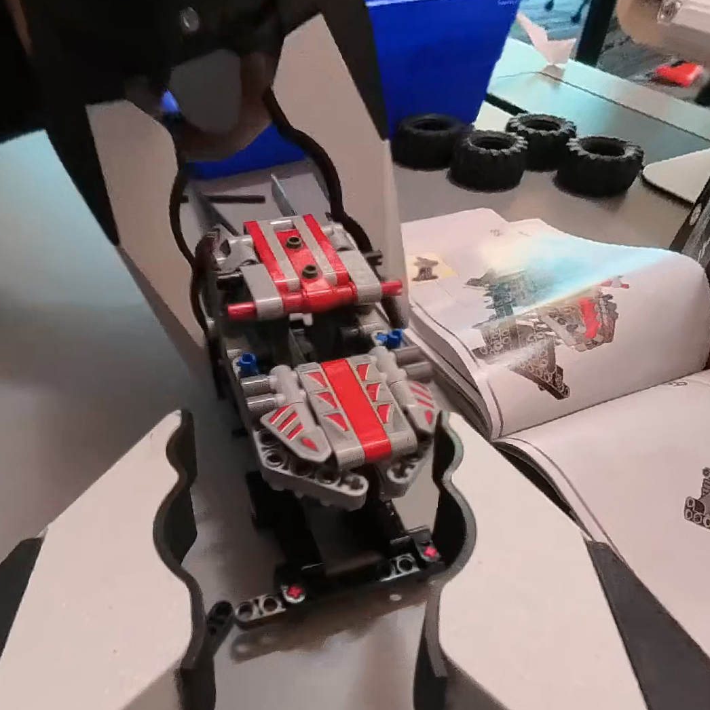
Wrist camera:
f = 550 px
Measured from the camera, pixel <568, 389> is 0.257 m away.
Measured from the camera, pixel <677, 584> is 0.191 m away.
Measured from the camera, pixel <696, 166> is 0.492 m away.
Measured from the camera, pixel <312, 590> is 0.164 m away.
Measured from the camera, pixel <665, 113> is 0.604 m away.
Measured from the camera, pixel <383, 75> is 0.485 m away.
